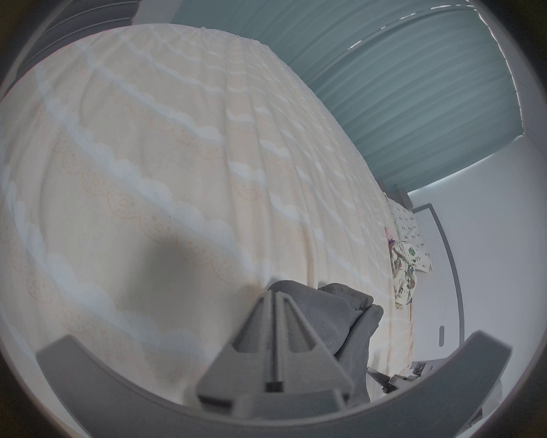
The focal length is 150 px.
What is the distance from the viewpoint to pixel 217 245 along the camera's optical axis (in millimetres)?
98

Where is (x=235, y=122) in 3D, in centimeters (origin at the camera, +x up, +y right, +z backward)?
(11.3, -4.4, -15.2)

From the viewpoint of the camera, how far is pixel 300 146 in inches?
9.68

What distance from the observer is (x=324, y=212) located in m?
0.221

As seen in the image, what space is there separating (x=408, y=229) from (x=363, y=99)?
117.8 cm

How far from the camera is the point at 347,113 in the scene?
3.543 feet

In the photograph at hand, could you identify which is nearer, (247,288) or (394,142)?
(247,288)

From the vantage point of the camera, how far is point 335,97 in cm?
100.3

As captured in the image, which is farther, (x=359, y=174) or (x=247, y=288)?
(x=359, y=174)

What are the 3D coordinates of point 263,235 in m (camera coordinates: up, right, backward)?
(-0.014, -0.008, -0.127)

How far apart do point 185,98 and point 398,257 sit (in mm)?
836

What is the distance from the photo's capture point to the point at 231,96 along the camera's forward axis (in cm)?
16.5

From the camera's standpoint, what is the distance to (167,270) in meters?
0.073

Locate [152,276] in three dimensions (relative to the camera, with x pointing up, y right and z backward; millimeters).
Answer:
(-33, -69, -66)

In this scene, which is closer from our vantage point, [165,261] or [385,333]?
[165,261]

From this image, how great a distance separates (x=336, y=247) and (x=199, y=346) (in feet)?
0.692

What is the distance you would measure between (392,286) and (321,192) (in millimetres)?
553

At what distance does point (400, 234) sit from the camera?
0.931m

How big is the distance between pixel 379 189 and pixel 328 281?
125.5cm

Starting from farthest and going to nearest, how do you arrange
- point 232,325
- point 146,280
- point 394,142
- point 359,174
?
point 394,142, point 359,174, point 232,325, point 146,280

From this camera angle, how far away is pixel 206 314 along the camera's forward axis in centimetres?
7.8

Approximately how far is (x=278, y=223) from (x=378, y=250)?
17.96 inches

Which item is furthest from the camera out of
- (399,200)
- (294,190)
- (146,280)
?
(399,200)
